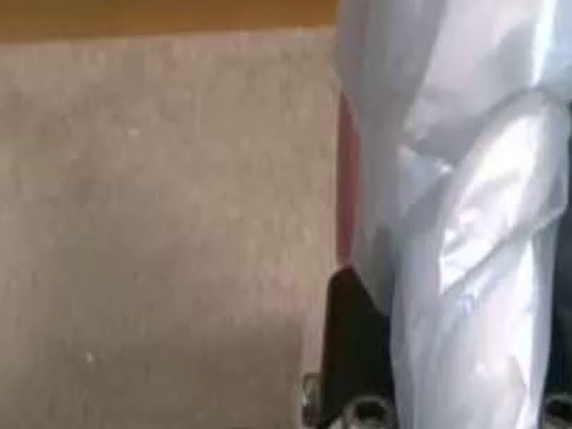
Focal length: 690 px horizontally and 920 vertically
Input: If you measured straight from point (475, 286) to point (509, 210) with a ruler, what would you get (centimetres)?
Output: 1.0 cm
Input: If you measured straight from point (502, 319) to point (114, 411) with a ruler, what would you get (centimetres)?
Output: 31.5 cm
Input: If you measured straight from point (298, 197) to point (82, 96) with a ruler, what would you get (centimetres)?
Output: 14.4 cm
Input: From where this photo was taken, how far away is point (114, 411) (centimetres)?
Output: 37.8 cm
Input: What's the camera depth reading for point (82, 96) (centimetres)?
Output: 45.3 cm
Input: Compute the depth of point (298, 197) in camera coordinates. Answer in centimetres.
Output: 44.7 cm
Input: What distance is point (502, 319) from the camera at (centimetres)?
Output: 9.4 cm
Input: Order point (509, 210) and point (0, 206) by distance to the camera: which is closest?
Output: point (509, 210)
